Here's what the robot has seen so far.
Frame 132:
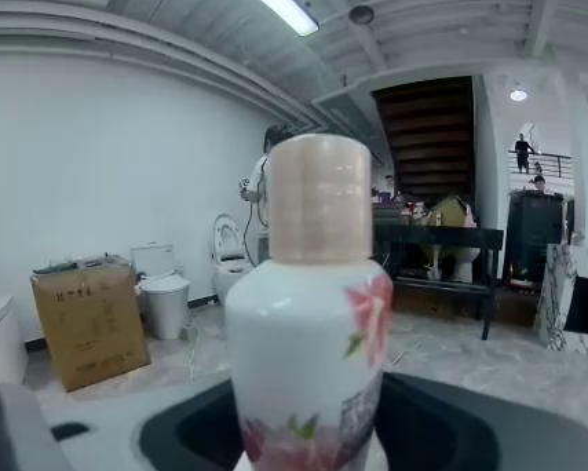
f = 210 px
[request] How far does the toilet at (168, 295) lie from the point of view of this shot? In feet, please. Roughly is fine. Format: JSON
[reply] {"result_ft": 4}
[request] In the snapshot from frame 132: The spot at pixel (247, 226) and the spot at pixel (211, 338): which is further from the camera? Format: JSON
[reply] {"result": "spot at pixel (247, 226)"}
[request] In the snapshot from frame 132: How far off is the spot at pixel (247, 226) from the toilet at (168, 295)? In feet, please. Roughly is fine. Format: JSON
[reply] {"result_ft": 4}
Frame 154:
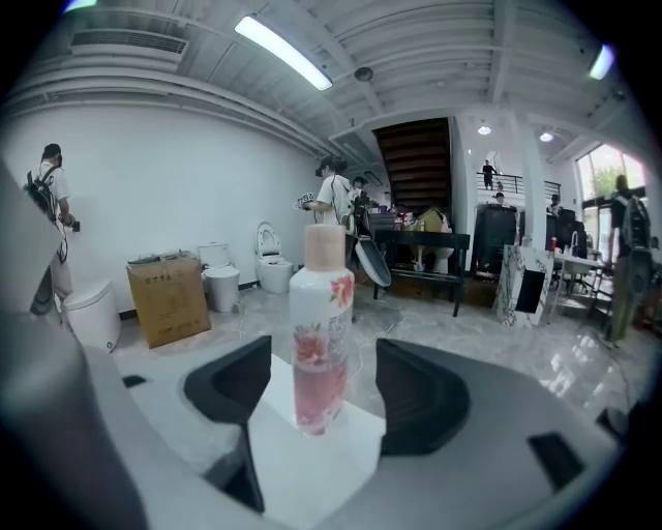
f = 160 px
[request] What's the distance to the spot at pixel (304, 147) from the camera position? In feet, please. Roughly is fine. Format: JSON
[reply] {"result_ft": 8}
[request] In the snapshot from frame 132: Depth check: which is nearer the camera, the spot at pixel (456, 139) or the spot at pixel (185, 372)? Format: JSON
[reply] {"result": "spot at pixel (185, 372)"}
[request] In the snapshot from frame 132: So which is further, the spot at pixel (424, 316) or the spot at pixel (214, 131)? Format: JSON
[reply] {"result": "spot at pixel (214, 131)"}
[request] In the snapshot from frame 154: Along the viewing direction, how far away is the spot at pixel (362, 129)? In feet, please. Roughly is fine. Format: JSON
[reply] {"result_ft": 7}
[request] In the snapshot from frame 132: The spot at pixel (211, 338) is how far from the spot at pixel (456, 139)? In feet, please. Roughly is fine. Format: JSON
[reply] {"result_ft": 12}
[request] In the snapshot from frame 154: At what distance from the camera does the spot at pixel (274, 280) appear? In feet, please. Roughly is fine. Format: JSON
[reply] {"result_ft": 6}
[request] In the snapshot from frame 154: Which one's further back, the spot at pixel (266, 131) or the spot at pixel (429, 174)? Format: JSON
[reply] {"result": "spot at pixel (429, 174)"}
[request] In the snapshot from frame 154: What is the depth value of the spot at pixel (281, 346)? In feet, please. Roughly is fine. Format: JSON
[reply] {"result_ft": 3}
